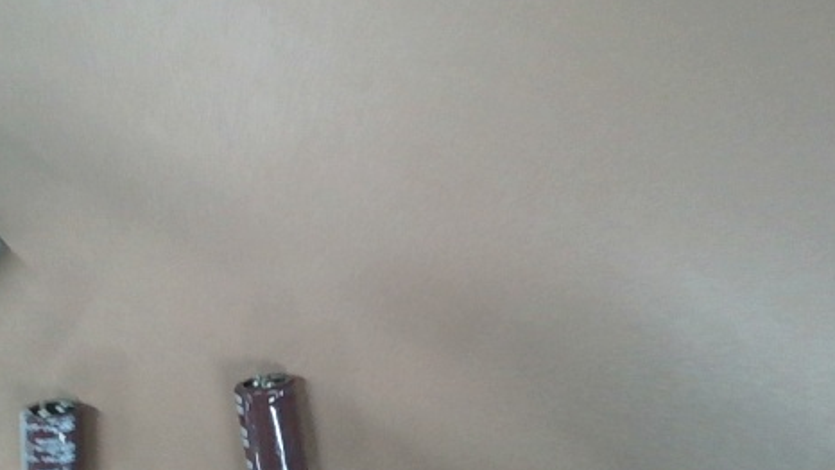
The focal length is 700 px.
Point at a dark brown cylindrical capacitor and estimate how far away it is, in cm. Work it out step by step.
Location: (267, 420)
Opposite edges: (244, 448), (301, 440)
Apparent span = √((301 - 244)² + (448 - 440)²) = 58 px
Physical span ≈ 2.8 cm
Distance from the camera = focal length · physical span / apparent span = 700 · 2.8 / 58 = 33.8 cm
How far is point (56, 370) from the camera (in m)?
0.36
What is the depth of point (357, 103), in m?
0.33
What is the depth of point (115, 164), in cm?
34.6
